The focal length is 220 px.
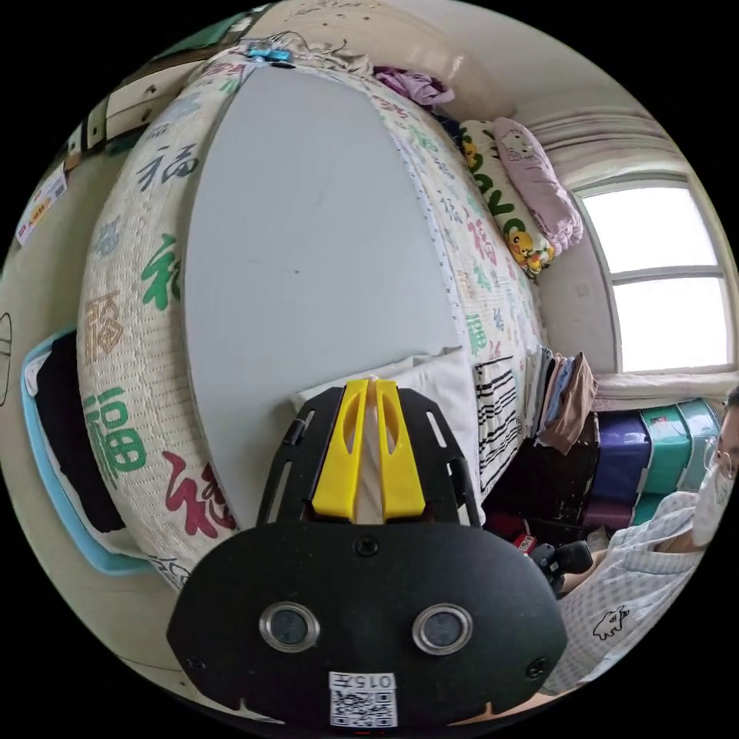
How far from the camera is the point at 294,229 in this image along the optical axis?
0.21 metres

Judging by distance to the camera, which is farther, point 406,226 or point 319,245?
point 406,226

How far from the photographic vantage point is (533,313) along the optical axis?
920mm

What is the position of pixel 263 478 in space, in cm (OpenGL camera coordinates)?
(-10.2, -9.6, -17.6)

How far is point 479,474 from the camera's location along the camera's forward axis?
0.43 m

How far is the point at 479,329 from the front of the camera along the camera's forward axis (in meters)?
0.46

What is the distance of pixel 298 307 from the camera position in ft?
0.68

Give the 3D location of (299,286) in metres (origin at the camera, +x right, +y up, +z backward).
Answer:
(-0.076, 0.095, -0.209)

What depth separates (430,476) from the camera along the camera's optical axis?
69 mm

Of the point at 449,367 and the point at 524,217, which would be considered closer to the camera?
the point at 449,367

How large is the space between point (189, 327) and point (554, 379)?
965 mm

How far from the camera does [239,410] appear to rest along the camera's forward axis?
0.17 m

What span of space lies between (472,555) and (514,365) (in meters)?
0.71

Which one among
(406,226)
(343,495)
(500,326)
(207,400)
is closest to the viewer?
(343,495)

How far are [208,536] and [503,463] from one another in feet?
2.20

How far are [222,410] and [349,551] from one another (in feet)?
0.56

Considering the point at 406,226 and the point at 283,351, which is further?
the point at 406,226

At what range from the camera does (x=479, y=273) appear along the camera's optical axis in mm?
492

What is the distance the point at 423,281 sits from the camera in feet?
1.09

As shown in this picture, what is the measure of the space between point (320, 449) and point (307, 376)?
0.14m

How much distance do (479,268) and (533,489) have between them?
3.618ft

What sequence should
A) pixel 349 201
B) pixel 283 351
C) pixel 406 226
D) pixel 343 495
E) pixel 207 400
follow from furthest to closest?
pixel 406 226 → pixel 349 201 → pixel 283 351 → pixel 207 400 → pixel 343 495

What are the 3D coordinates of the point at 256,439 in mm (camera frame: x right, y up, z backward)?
(-105, -57, -176)
